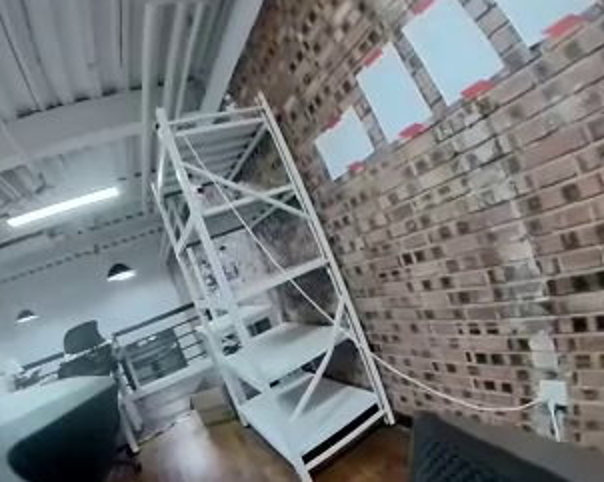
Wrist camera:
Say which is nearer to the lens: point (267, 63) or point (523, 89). point (523, 89)
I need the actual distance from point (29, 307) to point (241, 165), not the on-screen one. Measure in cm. 495 centimeters
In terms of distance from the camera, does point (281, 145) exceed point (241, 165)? no
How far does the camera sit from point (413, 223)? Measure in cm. 113 centimeters
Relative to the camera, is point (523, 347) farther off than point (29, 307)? no
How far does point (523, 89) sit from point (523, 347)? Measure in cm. 77 centimeters
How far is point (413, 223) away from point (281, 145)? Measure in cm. 82 centimeters
